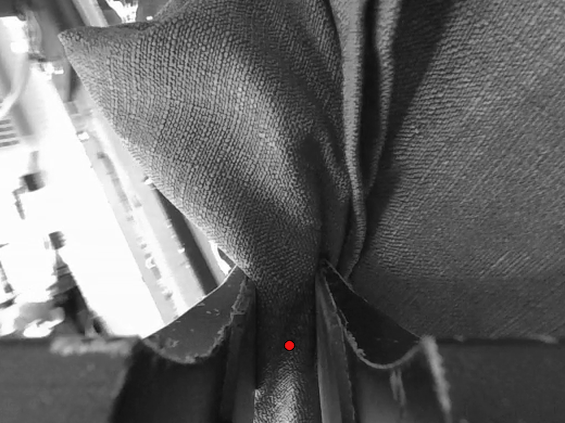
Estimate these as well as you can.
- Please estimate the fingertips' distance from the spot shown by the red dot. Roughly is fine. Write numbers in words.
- three centimetres
